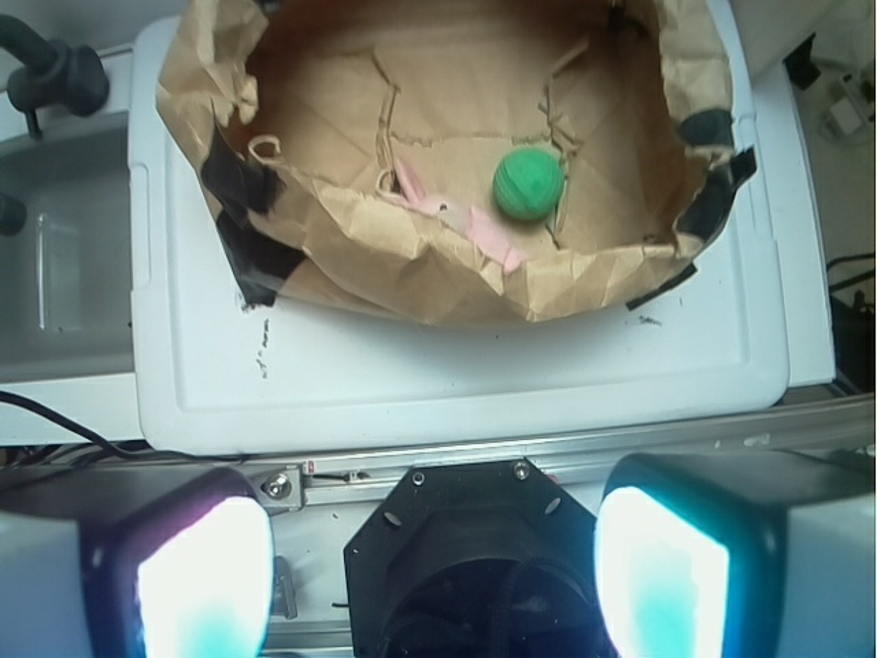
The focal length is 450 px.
required jaw opening for the green ball (cm) ... 4.0
proximity winner the green ball vs the paper nest ... paper nest
direct distance the green ball at pixel (x=530, y=185)–the paper nest at pixel (x=413, y=274) (cm) ... 11.3
